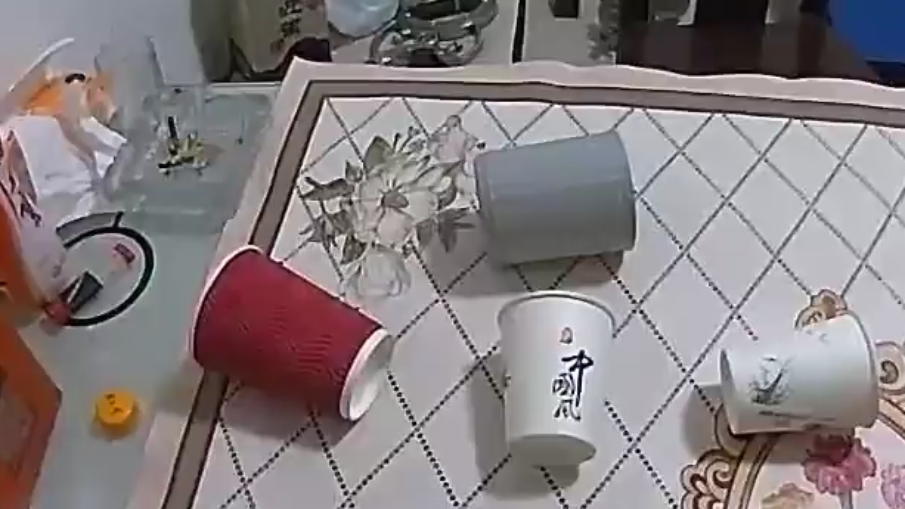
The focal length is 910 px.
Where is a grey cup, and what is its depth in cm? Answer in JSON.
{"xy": [549, 201], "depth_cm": 59.6}
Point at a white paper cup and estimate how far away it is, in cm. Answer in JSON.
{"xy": [812, 381], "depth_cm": 50.7}
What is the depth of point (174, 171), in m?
0.728
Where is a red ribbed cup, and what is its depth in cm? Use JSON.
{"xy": [279, 334], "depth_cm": 54.1}
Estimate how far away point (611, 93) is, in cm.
76.5
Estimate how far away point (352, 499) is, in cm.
54.1
